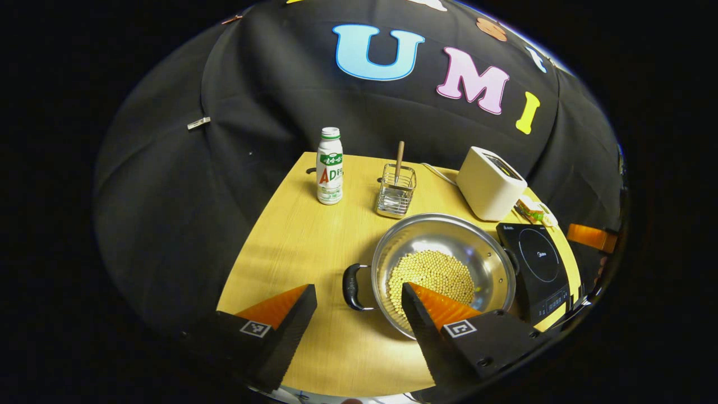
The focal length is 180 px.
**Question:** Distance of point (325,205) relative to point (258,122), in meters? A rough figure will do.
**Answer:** ~0.48m.

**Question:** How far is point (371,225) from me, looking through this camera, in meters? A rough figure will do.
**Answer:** ~0.40m.

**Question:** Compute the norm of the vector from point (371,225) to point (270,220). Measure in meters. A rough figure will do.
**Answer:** ~0.23m.

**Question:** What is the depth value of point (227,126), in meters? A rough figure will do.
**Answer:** ~0.49m.

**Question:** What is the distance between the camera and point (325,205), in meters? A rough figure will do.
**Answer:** ~0.44m.

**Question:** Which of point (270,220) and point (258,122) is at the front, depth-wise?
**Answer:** Point (270,220).

